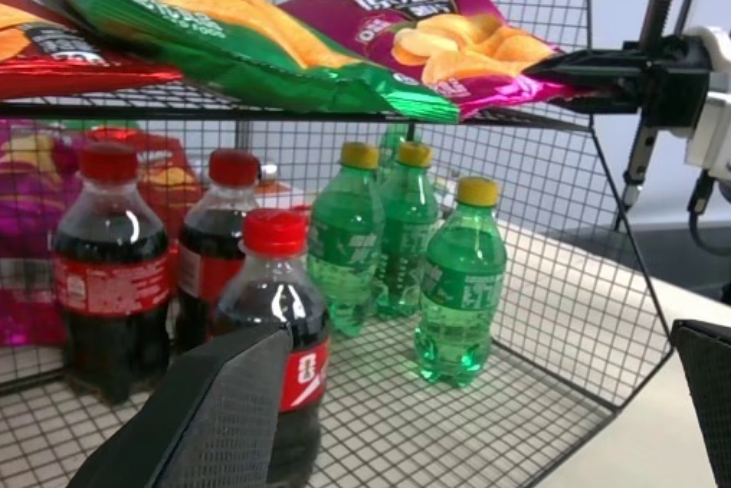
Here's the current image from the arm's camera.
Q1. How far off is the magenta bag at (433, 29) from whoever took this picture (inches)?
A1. The camera is 13.4 in from the magenta bag at (433, 29).

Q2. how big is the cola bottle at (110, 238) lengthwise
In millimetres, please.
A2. I make the cola bottle at (110, 238) about 157 mm.

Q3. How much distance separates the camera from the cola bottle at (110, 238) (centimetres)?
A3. It's 30.7 cm away.

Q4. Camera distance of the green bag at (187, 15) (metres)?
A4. Maybe 0.174 m.

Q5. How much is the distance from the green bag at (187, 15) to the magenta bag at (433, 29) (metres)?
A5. ~0.197 m

